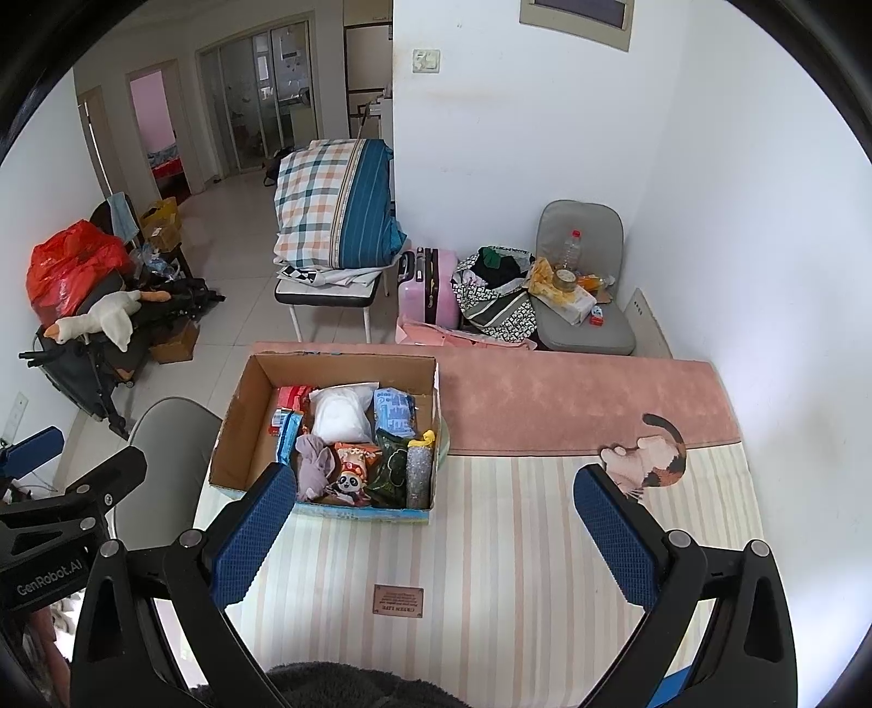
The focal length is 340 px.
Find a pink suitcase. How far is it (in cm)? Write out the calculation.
Location: (425, 293)
Opposite edges: (398, 288), (451, 288)
Apparent size = 451 - 398 = 53 px
Real size ~ 19.1 cm
Distance from the camera = focal length * real size / apparent size = 340 * 19.1 / 53 = 122.5 cm
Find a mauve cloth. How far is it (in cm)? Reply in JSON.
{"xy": [507, 402], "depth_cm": 63.0}
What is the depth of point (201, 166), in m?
3.108
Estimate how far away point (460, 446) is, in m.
0.573
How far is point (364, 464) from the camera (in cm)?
49.7
